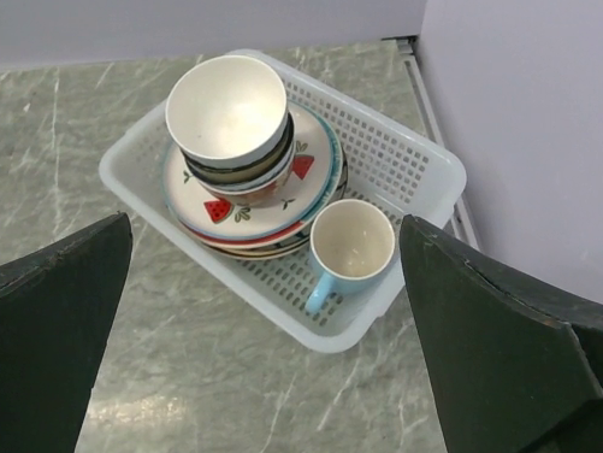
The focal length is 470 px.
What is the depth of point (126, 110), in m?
0.727
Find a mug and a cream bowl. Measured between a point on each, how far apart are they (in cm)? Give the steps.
Mug: pixel (352, 234), depth ≈ 49.2 cm
Cream bowl: pixel (226, 107), depth ≈ 46.5 cm
Difference in the image plane ≈ 18.0 cm
Depth difference = 49.2 - 46.5 = 2.7 cm
Total distance = sqrt(difference in the image plane^2 + depth difference^2) = sqrt(18.0^2 + 2.7^2) = 18.2 cm
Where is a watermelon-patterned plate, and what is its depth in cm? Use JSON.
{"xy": [207, 216], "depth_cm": 53.3}
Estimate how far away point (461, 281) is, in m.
0.100
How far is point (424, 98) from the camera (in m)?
0.722
